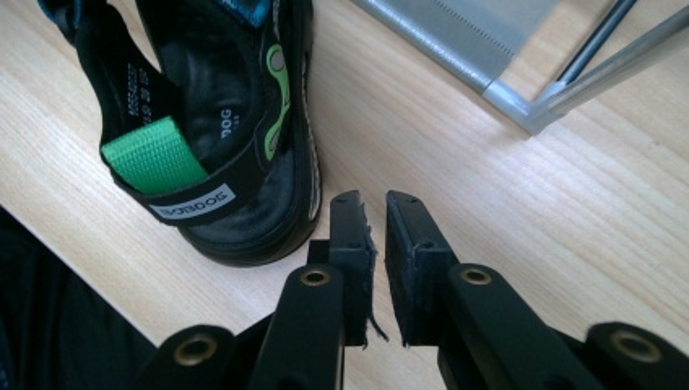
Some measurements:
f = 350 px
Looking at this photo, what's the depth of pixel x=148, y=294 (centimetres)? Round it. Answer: Its depth is about 18 cm.
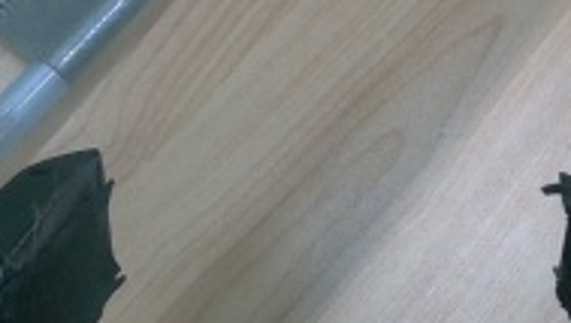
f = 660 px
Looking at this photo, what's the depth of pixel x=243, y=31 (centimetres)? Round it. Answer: Its depth is about 19 cm.
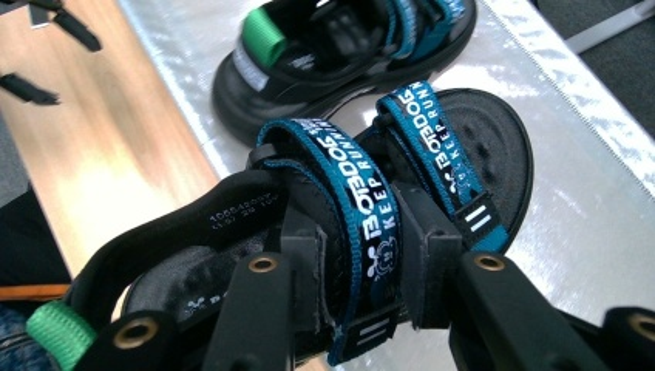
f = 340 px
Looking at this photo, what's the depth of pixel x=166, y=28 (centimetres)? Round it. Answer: Its depth is about 45 cm.
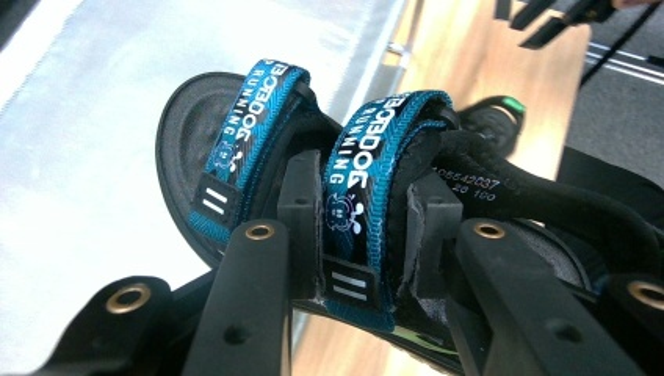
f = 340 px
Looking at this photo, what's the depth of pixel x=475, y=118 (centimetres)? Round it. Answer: Its depth is about 36 cm.
